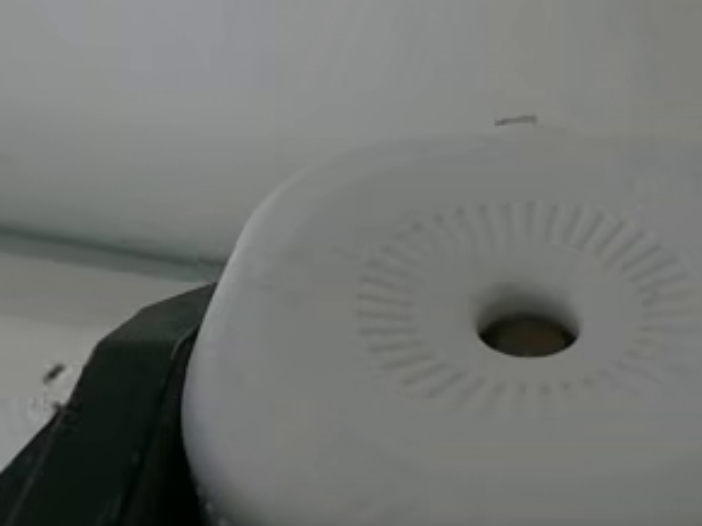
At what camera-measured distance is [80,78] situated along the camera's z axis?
0.220 metres

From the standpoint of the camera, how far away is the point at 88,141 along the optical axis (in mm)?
232

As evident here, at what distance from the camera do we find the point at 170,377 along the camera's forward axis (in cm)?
7.5

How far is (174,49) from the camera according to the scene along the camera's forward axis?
0.211 meters

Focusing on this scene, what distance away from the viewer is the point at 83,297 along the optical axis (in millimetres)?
234

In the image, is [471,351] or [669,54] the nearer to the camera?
[471,351]

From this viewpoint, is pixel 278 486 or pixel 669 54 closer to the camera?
pixel 278 486

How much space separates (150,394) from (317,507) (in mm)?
17

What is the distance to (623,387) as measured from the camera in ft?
0.219

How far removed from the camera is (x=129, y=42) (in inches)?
8.33

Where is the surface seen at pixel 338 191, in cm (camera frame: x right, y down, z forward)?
(-0.1, -0.6, 8.6)

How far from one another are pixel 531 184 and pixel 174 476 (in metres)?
0.039

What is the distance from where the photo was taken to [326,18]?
0.662 feet

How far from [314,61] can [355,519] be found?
0.159 m

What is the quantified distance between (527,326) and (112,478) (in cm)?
3.4

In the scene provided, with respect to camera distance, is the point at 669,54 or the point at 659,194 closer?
the point at 659,194

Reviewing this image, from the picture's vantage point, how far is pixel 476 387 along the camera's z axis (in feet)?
0.225

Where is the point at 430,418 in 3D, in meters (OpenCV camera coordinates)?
(0.006, 0.011, 0.066)

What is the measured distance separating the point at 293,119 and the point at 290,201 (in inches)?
5.34

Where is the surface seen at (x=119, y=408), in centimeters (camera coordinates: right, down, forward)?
(-1.7, 1.1, 7.1)

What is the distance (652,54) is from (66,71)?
0.132 meters
